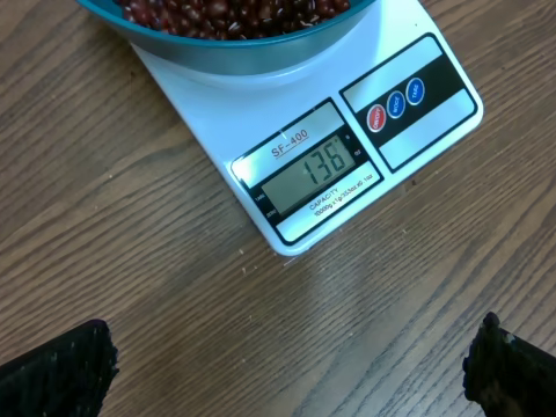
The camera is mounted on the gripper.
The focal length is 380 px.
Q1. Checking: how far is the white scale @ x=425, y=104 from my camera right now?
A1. 21.4 cm.

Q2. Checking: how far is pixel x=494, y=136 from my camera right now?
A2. 23.2 cm.

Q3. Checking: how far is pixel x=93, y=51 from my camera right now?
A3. 23.0 cm.

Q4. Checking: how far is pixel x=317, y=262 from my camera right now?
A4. 22.1 cm.

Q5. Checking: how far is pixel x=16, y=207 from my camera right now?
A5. 22.0 cm.

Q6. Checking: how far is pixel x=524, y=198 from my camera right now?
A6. 22.9 cm.

